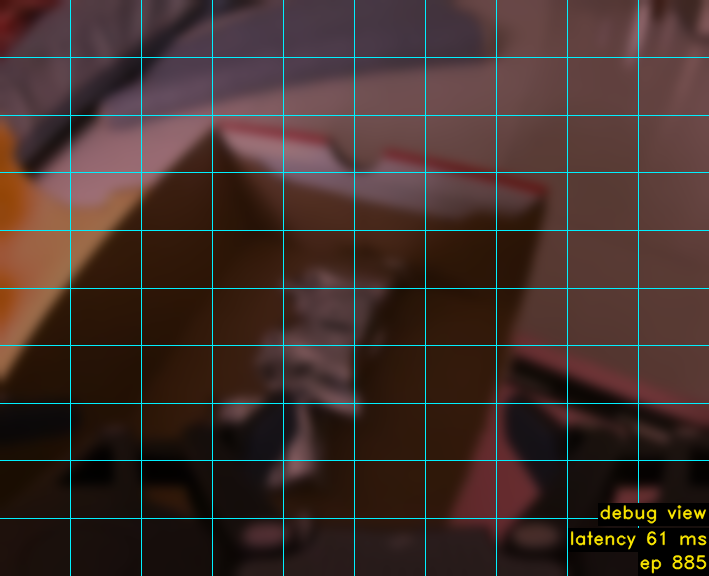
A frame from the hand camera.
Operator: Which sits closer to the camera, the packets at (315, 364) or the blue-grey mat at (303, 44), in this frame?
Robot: the packets
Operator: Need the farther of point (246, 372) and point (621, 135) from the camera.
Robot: point (621, 135)
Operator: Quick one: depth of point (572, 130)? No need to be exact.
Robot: 87 cm
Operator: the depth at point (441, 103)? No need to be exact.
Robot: 95 cm
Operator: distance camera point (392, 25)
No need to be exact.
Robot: 102 cm
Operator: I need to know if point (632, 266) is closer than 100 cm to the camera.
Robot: yes
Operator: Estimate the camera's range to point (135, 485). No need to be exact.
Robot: 7 cm
